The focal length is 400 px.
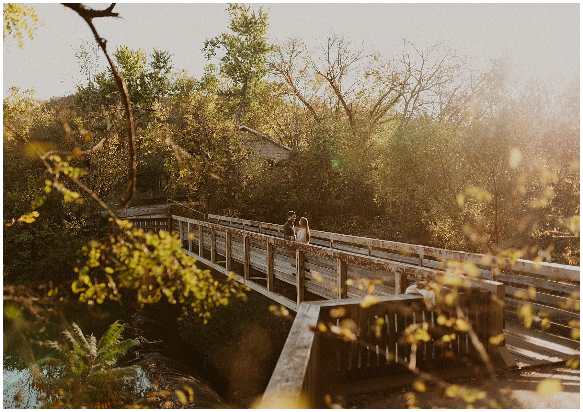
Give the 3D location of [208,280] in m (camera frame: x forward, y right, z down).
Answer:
(5.84, -1.22, 1.10)

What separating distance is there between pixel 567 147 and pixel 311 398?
514 inches

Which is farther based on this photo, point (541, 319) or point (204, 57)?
point (204, 57)

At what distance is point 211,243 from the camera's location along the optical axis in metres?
14.4

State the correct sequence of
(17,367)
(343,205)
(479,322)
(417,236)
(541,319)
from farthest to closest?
(343,205) > (417,236) > (17,367) > (541,319) > (479,322)

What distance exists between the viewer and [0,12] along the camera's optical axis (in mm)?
5008

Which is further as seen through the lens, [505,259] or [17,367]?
[17,367]

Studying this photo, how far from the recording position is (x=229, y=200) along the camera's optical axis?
67.4 ft

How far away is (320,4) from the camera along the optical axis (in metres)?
11.5

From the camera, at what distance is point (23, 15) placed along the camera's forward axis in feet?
17.8

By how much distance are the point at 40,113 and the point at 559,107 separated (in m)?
25.3

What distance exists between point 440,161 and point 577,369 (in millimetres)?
9423

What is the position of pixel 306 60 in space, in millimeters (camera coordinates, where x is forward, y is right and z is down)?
(28656, 1111, -10523)

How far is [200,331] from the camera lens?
16562mm

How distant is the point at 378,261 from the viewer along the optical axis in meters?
5.54

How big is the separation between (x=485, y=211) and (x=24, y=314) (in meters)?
20.3

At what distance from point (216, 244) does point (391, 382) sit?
1017cm

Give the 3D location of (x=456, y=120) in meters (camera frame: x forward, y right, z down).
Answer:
(15.45, 6.43, -3.32)

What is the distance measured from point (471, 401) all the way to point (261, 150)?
74.5ft

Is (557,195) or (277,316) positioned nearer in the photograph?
(557,195)

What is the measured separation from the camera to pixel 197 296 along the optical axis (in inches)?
189

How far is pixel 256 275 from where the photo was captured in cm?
1205

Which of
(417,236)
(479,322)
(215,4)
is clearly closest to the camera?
(479,322)
